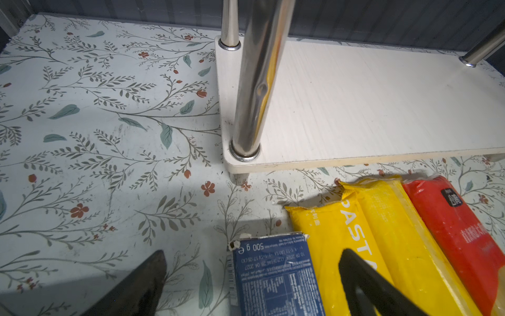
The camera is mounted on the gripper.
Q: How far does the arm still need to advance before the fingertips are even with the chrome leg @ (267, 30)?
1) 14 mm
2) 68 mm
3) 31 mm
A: 3
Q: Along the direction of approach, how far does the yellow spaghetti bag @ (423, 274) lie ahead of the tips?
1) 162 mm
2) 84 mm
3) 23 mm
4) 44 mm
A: 4
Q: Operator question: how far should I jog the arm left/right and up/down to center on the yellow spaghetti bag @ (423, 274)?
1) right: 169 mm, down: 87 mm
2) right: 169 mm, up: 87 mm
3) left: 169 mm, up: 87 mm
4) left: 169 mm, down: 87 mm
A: 1
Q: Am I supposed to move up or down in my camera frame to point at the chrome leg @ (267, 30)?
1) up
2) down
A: 1
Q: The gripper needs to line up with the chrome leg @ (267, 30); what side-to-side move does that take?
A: Right: 7 mm.
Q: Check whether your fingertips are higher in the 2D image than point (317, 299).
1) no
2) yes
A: 2
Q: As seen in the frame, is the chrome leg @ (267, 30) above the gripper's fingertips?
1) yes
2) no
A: 1
